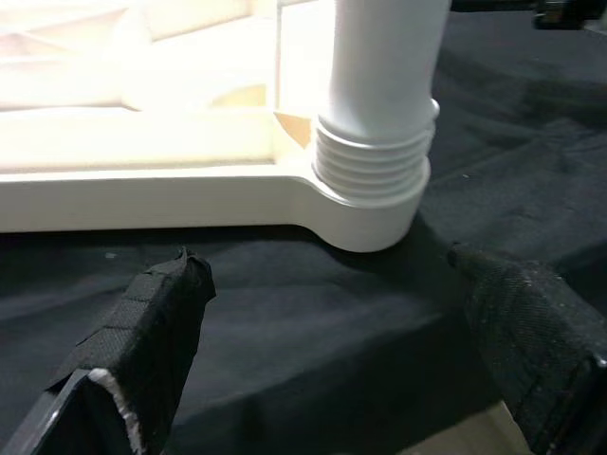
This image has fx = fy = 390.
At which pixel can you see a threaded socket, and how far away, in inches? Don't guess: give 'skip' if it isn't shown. (371, 180), 6.2 in
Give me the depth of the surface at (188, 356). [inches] 3.4 in
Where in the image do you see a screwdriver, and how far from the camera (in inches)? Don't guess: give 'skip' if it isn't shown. skip
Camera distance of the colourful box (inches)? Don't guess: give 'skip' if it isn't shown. skip
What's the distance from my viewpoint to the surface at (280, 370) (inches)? 5.9 in
